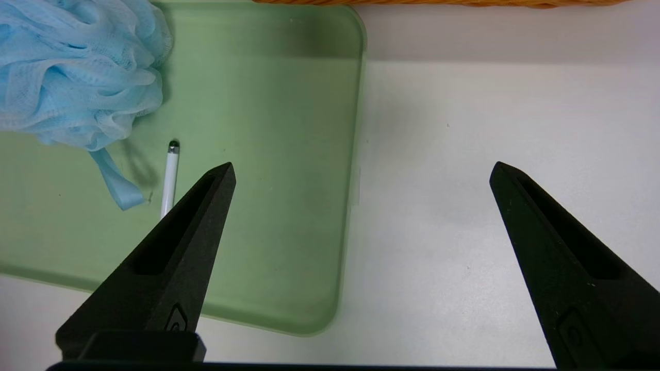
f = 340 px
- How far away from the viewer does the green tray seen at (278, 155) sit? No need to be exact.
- 281 mm
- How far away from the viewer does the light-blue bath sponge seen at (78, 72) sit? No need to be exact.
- 213 mm
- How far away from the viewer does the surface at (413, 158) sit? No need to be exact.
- 261 mm
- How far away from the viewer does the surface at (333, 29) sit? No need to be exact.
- 265 mm
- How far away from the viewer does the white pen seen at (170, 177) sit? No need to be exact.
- 295 mm
